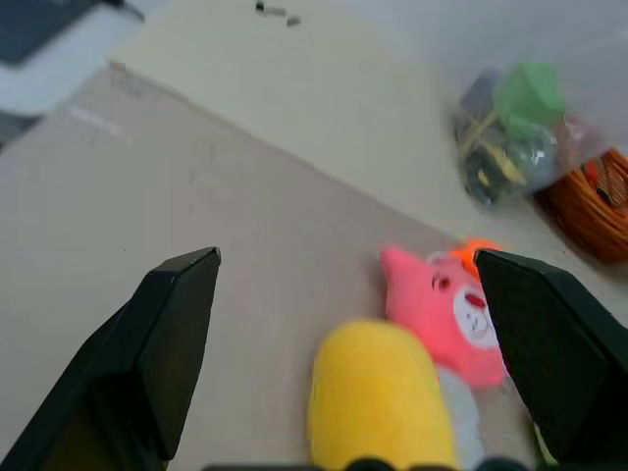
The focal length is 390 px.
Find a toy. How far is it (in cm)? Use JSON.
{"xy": [376, 401], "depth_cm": 16.2}
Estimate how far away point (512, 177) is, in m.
0.419
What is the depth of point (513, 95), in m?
0.403
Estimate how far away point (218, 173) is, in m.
0.263
